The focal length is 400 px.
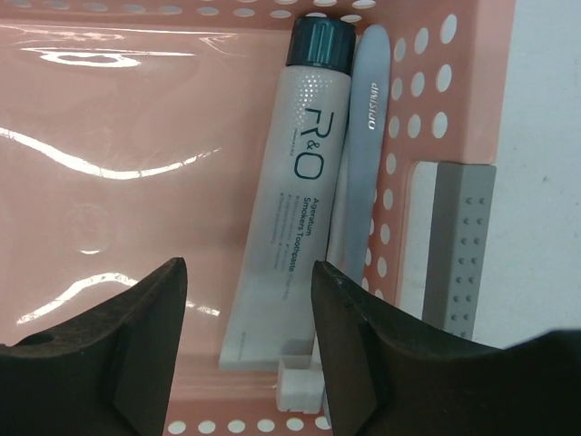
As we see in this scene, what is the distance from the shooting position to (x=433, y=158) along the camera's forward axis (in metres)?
0.136

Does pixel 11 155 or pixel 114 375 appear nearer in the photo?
pixel 114 375

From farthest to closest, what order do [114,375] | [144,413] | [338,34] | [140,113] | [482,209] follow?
[140,113] → [338,34] → [482,209] → [144,413] → [114,375]

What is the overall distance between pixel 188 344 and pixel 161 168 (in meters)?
0.094

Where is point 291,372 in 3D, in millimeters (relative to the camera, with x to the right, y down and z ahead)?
(0, 76, 193)

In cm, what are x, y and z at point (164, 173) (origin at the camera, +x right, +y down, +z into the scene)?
(-6.1, -2.1, 18.6)

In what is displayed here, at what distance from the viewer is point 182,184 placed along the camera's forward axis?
0.188 meters

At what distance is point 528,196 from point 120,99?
0.214 metres

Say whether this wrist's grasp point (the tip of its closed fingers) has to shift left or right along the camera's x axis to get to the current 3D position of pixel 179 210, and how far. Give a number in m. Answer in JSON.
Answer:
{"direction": "left", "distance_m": 0.038}

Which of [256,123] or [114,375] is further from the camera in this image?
[256,123]

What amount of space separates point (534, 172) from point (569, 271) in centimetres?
6.2

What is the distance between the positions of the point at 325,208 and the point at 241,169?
0.150 ft

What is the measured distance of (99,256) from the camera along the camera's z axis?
18.9cm

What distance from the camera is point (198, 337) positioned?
205mm

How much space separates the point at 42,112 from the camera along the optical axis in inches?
6.77

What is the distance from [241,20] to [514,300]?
0.206m

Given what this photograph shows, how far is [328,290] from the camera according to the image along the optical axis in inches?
4.61

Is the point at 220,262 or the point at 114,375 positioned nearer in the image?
the point at 114,375

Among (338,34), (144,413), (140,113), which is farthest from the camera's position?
(140,113)

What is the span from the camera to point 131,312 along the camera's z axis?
0.087m

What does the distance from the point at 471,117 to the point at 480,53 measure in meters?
0.018

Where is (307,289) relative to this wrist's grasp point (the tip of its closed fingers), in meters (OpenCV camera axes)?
(0.024, 0.016, 0.043)

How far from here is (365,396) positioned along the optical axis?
0.080 m

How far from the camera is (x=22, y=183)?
17.7cm

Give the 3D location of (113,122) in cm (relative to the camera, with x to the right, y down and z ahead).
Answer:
(-8.3, -4.5, 17.7)

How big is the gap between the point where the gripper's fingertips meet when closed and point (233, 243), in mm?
50

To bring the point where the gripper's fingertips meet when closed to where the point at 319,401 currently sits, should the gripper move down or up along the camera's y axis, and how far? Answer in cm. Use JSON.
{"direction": "down", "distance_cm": 7.3}
